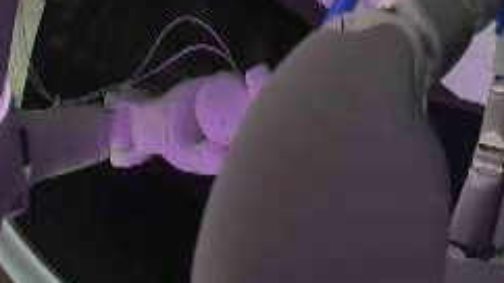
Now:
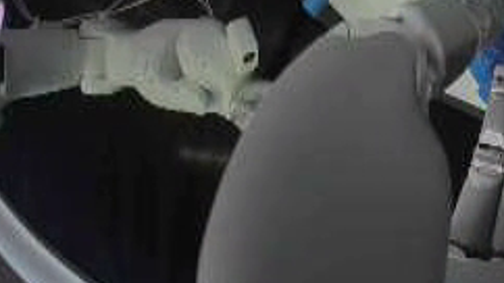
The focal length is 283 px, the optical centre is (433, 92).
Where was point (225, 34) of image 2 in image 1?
[246, 86]
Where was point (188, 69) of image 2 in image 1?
[207, 129]
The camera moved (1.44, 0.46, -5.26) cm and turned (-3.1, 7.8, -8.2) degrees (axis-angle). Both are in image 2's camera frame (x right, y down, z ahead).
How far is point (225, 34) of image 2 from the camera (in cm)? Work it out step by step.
In image 1: (246, 86)
Lens distortion: too large to triangulate
Depth ≈ 32.3 cm
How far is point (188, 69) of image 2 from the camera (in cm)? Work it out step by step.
In image 1: (207, 129)
Lens distortion: too large to triangulate
Depth ≈ 29.3 cm
